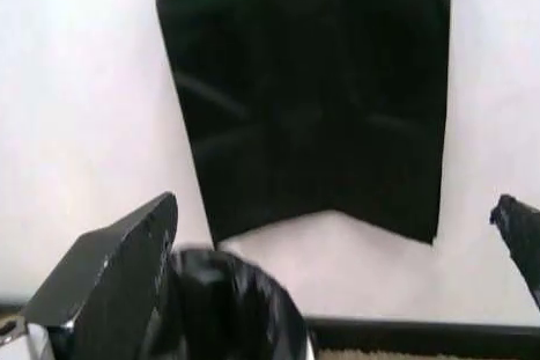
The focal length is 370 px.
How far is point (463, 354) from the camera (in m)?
0.565
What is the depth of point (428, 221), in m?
0.437
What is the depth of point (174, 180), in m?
0.543
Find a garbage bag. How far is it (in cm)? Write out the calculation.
Pixel: (304, 24)
Edge pixels: (175, 79), (446, 79)
Apparent size = 446 − 175 = 271 px
Actual size ≈ 28.6 cm
Depth = focal length × actual size / apparent size = 370 × 28.6 / 271 = 39.0 cm
